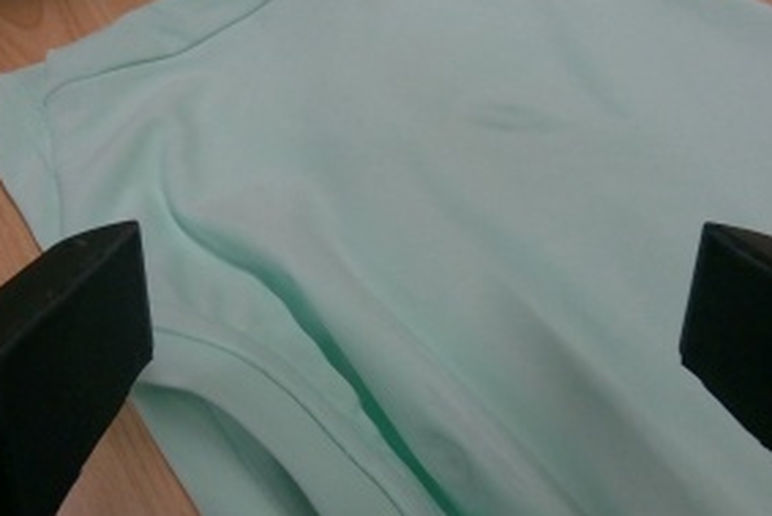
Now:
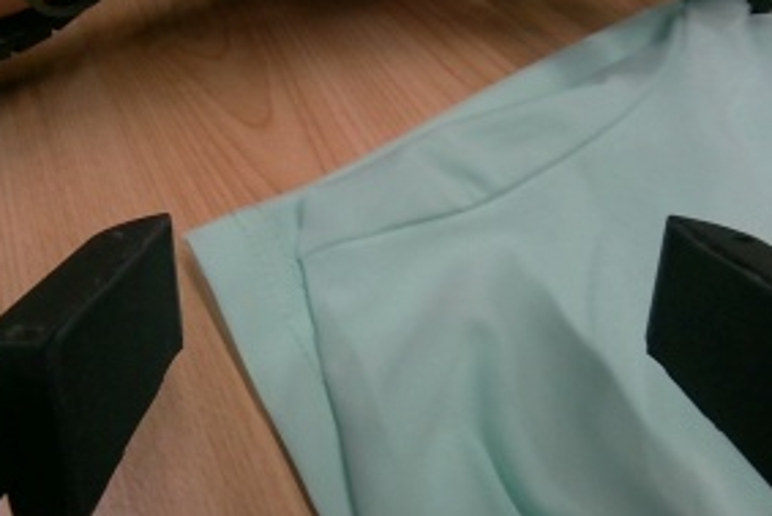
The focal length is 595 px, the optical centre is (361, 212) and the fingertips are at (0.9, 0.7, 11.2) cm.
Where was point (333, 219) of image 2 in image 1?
[68, 67]
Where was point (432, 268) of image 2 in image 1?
[141, 94]
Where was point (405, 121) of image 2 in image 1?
[139, 4]
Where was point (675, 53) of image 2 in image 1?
out of view
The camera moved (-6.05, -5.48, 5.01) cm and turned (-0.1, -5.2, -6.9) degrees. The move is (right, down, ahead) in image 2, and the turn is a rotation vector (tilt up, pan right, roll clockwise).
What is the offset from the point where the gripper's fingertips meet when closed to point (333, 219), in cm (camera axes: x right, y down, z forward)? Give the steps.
Same point in image 1: (68, 67)
Lens distortion: small
With the camera's turn undone = (68, 67) rotated by (0.1, 5.2, 6.9) degrees = (151, 42)
Shift in x = 151 − 333 = -182 px
Pixels from centre = 151 − 361 = -210 px
Depth = (focal length × move right − pixels from centre × move ahead) / shift = (595 × (-6.05) − (-210) × 5.01) / (-182) = (-3599.75 − (-1052.1)) / (-182) = -2547.65 / (-182) = 14.0 cm
Right of the camera = (x − centre x) × depth / focal length = (333 − 361) × 14.0 / 595 = -0.7 cm
Down from the camera = (y − centre y) × depth / focal length = (219 − 212) × 14.0 / 595 = 0.2 cm
From the fingertips = (right, down, depth) − fingertips = (-0.7, 0.2, 14.0) − (0.9, 0.7, 11.2) = (-1.6, -0.5, 2.8) cm
If I closed now, would that point be between the fingertips? no
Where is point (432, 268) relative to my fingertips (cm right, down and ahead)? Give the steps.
Same point in image 1: (141, 94)
Lens distortion: small
With the camera's turn undone = (141, 94) rotated by (0.1, 5.2, 6.9) degrees = (216, 74)
Shift in x = 216 − 432 = -216 px
Pixels from centre = 216 − 361 = -145 px
Depth = (focal length × move right − pixels from centre × move ahead) / shift = (595 × (-6.05) − (-145) × 5.01) / (-216) = (-3599.75 − (-726.45)) / (-216) = -2873.3 / (-216) = 13.3 cm
Right of the camera = (x − centre x) × depth / focal length = (432 − 361) × 13.3 / 595 = 1.6 cm
Down from the camera = (y − centre y) × depth / focal length = (268 − 212) × 13.3 / 595 = 1.3 cm
From the fingertips = (right, down, depth) − fingertips = (1.6, 1.3, 13.3) − (0.9, 0.7, 11.2) = (0.7, 0.6, 2.1) cm
If I closed now, would that point be between the fingertips? no
